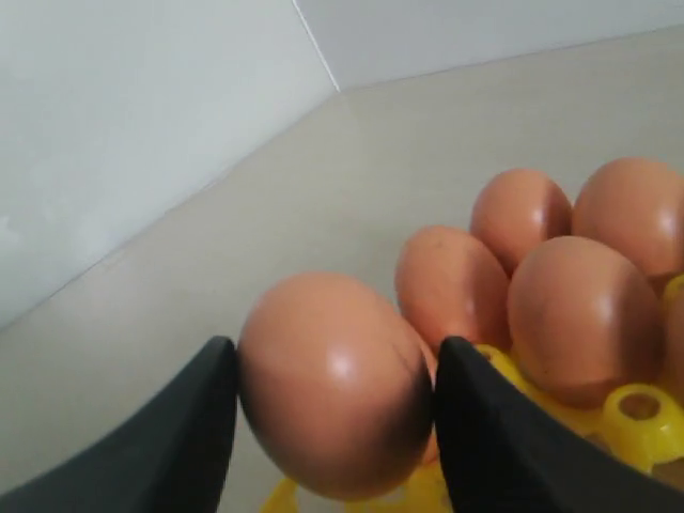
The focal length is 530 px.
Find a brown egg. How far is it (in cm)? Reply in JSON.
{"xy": [336, 389], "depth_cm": 9.4}
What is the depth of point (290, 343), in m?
0.098
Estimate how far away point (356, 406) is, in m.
0.094
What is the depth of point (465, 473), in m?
0.097
